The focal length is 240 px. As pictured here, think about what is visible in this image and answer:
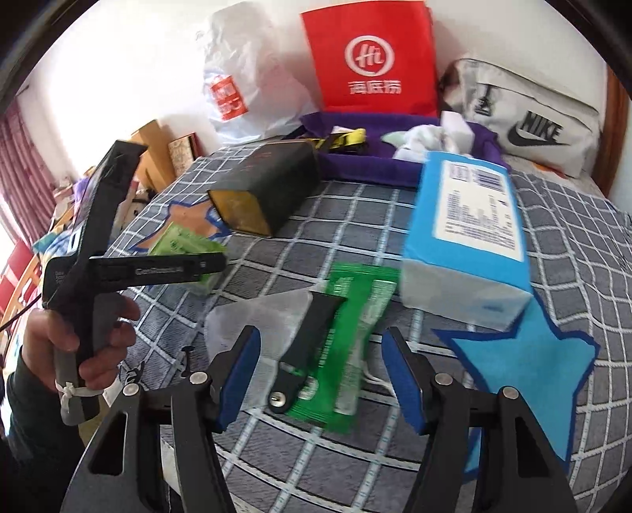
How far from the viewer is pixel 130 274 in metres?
0.123

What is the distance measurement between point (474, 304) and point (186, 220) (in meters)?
0.367

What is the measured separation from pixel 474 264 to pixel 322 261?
0.131m

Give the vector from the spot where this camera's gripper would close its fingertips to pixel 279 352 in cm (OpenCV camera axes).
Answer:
(-3.2, 2.5, 3.9)

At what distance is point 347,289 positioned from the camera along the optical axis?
178mm

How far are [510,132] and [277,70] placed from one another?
0.447 m

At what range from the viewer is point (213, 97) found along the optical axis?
0.391m

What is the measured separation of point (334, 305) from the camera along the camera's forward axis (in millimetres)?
172

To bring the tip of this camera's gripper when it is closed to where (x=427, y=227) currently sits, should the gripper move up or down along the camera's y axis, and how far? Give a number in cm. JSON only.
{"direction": "up", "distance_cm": 6.3}

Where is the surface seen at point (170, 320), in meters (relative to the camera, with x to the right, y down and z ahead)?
(-0.150, 0.051, 0.205)

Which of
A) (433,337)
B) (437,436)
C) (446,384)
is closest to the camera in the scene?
(437,436)

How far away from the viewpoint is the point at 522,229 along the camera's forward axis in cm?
12.9

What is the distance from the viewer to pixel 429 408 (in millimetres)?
64

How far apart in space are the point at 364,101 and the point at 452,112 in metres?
0.171

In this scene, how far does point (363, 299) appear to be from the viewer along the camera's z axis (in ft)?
0.549

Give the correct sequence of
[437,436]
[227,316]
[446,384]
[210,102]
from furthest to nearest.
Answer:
[210,102] → [227,316] → [446,384] → [437,436]

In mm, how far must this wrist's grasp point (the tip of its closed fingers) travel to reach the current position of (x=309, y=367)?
38

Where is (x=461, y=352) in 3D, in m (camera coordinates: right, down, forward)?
(0.096, 0.057, 0.140)

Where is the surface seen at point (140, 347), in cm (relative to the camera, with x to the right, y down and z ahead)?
(-18.6, 8.1, 18.8)

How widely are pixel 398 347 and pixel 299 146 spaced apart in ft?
0.812

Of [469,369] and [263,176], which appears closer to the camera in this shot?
[469,369]

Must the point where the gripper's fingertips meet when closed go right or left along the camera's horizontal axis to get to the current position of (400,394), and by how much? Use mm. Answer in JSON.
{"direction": "right", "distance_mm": 31}

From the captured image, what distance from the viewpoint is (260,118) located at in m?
0.412

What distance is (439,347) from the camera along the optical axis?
0.146 meters

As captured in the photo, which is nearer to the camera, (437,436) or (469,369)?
(437,436)

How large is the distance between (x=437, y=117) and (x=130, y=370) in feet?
1.868

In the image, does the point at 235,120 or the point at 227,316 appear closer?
the point at 227,316
